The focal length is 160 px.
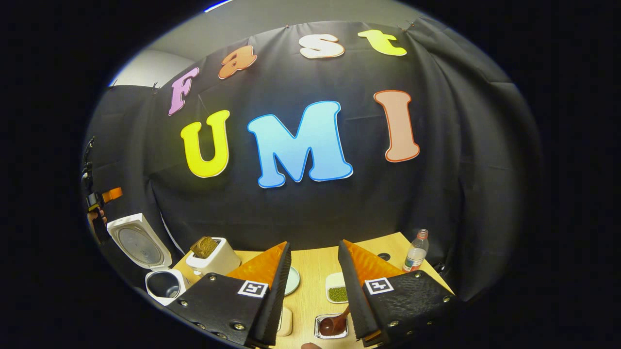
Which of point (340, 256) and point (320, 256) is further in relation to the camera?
point (320, 256)

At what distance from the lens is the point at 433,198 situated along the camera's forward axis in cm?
49.4

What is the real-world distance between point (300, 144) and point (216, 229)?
594mm

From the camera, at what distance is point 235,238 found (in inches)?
24.07

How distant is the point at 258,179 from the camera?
1.784ft

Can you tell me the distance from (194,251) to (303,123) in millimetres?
644

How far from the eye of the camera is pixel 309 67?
17.70 inches

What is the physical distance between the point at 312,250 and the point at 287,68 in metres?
0.845

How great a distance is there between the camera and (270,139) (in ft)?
1.674

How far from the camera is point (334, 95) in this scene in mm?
463

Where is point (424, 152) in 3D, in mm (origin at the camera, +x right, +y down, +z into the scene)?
(426, -105, 465)

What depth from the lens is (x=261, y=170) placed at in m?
0.537

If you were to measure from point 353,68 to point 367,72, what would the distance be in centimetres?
5.4

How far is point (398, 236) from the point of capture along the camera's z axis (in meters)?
0.541

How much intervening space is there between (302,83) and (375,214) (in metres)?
0.621

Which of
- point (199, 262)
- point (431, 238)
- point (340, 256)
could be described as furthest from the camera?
point (431, 238)

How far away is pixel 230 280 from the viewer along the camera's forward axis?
0.200ft

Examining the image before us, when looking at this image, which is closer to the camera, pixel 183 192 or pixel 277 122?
pixel 277 122

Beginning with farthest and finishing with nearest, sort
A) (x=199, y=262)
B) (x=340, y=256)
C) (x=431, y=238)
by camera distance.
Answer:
(x=431, y=238) → (x=199, y=262) → (x=340, y=256)

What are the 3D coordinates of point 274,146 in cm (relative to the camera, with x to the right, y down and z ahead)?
(-12.8, -12.0, 51.4)

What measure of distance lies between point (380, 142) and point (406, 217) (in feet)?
1.207

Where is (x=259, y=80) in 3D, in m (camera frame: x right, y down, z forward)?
(-0.205, -0.431, 0.473)
